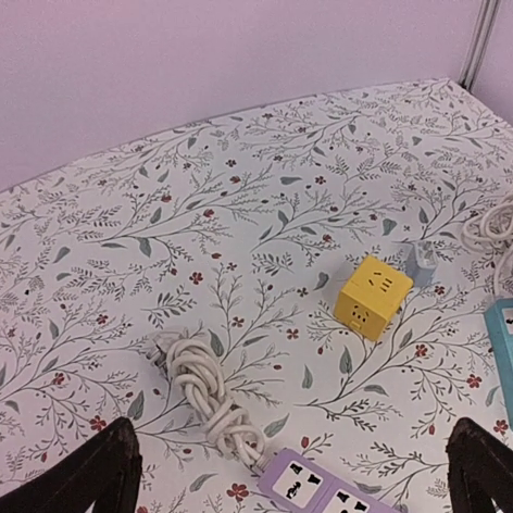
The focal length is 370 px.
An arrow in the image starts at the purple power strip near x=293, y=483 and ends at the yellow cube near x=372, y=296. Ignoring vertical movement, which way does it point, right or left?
Right.

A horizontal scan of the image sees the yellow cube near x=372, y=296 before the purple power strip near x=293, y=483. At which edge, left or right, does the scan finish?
Left.

